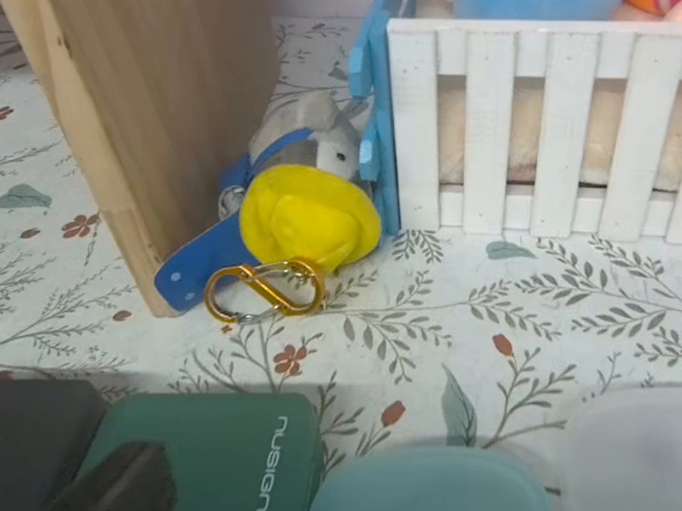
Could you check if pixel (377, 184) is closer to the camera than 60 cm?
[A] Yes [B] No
[A] Yes

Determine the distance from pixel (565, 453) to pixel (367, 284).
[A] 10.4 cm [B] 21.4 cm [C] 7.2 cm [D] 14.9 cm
[A] 10.4 cm

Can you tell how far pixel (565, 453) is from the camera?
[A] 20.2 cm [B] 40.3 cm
[A] 20.2 cm

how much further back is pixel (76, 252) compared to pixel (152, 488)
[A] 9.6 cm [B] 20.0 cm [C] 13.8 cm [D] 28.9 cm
[B] 20.0 cm

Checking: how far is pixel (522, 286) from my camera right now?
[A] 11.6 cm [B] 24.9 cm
[B] 24.9 cm

